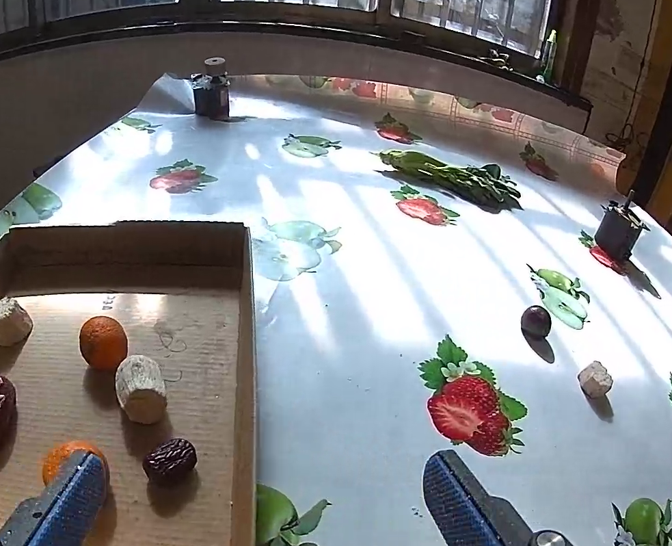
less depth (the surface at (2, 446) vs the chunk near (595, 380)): The surface at (2, 446).
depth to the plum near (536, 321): 0.307 metres.
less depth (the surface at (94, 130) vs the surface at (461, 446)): The surface at (461, 446).
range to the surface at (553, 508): 0.198 metres.
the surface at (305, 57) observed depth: 1.195 metres.
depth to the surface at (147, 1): 1.172 metres.
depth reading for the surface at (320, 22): 1.245 metres.
